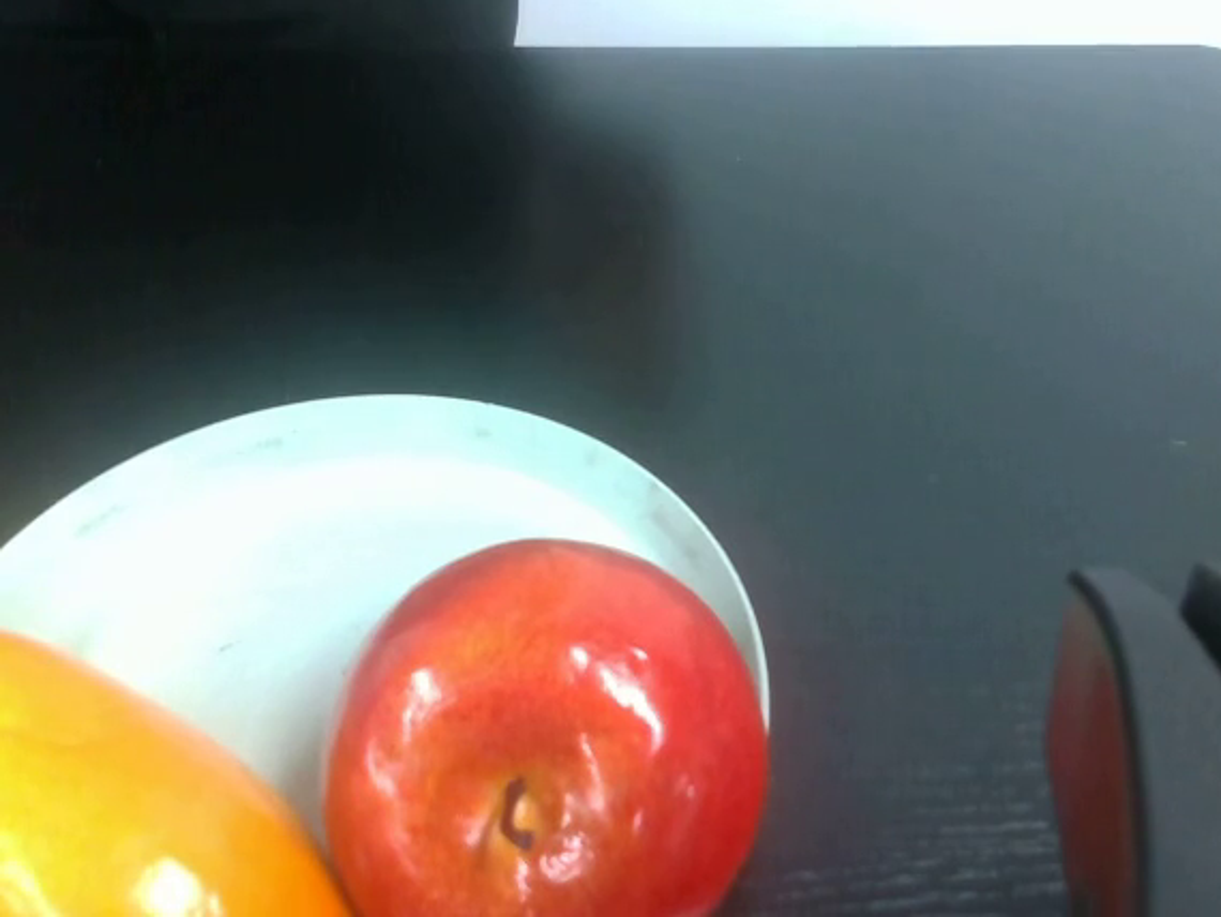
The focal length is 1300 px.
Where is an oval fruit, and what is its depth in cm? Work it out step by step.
Position in the image: (549, 746)
Opposite edges: (337, 729), (763, 729)
Apparent size = 763 - 337 = 426 px
Real size ≈ 8.3 cm
Depth = focal length * real size / apparent size = 1300 * 8.3 / 426 = 25.3 cm
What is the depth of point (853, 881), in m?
0.283
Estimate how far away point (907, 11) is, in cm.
63.2
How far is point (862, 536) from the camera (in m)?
0.359
